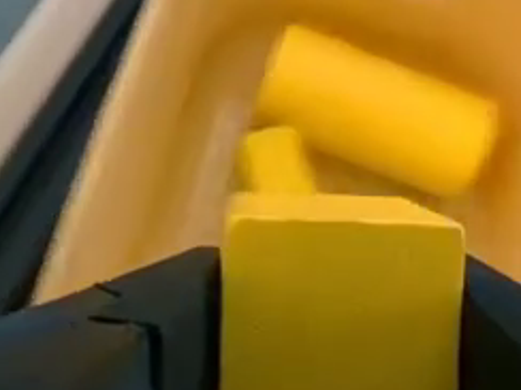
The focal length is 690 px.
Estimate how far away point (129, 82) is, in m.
0.14
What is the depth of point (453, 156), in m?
0.18
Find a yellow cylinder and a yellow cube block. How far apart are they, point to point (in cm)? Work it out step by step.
Yellow cylinder: at (376, 114), depth ≈ 17.8 cm
Yellow cube block: at (338, 322), depth ≈ 8.4 cm
Difference in the image plane ≈ 3.8 cm
Depth difference = 17.8 − 8.4 = 9.4 cm
Total distance = √(difference in the image plane² + depth difference²) = √(3.8² + 9.4²) = 10.1 cm
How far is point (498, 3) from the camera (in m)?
0.18
